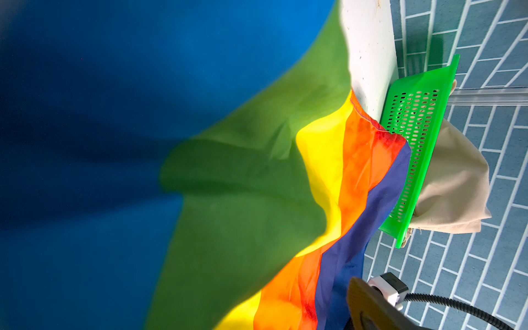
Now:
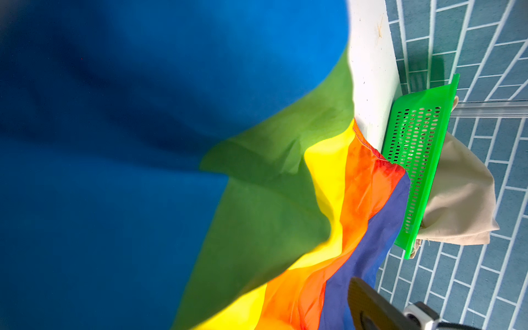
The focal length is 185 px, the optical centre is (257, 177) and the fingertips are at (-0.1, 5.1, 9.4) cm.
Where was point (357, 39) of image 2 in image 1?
[354, 3]
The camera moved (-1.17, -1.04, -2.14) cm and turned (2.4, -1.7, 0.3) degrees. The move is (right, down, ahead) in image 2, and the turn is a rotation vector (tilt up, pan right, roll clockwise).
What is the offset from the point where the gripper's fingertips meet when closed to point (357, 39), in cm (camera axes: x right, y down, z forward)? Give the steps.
Same point in image 1: (354, 3)
Lens distortion: small
With the camera's turn undone = (354, 3) rotated by (-2.4, 1.7, -0.3) degrees = (356, 14)
Shift in y = 14 - 39 = -25 px
Pixels from centre = 14 - 177 = -163 px
Depth = (focal length · move down - pixels from centre · move ahead) / shift = (185 · (-1.04) - (-163) · (-2.14)) / (-25) = (-192.4 - 348.82) / (-25) = -541.22 / (-25) = 21.6 cm
Right of the camera ≈ 11.7 cm
Down from the camera ≈ -15.1 cm
Offset = (right, down, depth) - fingertips = (11.7, -15.1, 21.6) - (-0.1, 5.1, 9.4) = (11.8, -20.2, 12.2) cm
If I closed now, would that point be between the fingertips? no
